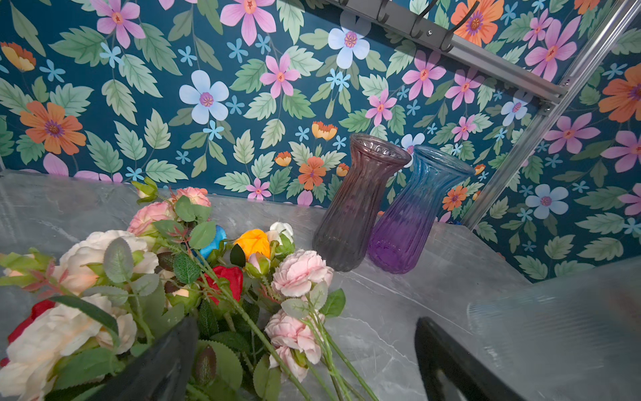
Q: Counting pixel columns from the left edge, does the red rose near (232, 273) sit in a lower-numbered column than the big pink bloom near (573, 131)?
(A) yes (B) no
A: (A)
Q: To get the big pink bloom near (573, 131) centred in the shot as soon as possible, should the camera turn left or right?
(A) left (B) right
A: (B)
Q: Judging sizes from this photo as if everything were the same distance away, would you overestimate or underestimate the size of the peach bloom near (312, 170) relative to the red rose near (232, 273)?
(A) underestimate (B) overestimate
A: (A)
